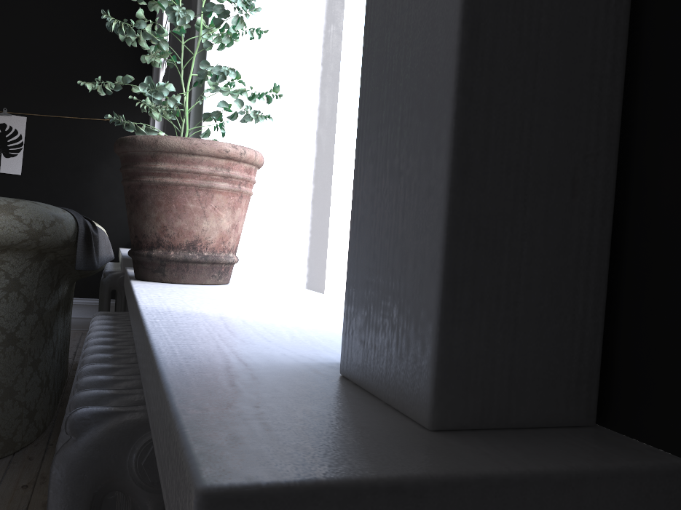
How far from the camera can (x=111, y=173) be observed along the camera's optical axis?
661 cm

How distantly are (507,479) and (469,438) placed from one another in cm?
6

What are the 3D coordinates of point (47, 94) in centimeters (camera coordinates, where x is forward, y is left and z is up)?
(639, 289, 159)

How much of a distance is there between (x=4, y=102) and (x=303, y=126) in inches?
209

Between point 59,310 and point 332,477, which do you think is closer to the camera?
point 332,477

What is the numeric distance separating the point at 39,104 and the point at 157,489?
255 inches

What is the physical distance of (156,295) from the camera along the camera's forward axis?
122 cm

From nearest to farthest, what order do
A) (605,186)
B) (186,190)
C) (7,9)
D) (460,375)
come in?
1. (460,375)
2. (605,186)
3. (186,190)
4. (7,9)

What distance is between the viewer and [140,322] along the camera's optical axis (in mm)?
894

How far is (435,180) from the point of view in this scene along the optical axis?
0.43 meters

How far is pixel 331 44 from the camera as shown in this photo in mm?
2146

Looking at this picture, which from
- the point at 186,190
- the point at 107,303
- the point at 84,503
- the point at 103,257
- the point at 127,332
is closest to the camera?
the point at 84,503

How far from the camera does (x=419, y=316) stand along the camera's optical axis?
44 centimetres

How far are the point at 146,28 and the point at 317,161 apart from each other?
71 cm

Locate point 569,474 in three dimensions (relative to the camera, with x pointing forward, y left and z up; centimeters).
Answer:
(36, -13, -12)

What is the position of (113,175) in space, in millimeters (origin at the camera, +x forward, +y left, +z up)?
(6617, 2321, 813)

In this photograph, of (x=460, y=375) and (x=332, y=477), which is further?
(x=460, y=375)

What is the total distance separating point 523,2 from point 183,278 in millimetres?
1243

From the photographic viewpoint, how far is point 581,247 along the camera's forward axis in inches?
17.7

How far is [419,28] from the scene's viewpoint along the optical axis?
1.54ft

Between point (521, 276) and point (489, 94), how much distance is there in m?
0.12

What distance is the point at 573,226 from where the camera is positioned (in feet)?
1.47

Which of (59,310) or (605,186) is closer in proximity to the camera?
(605,186)
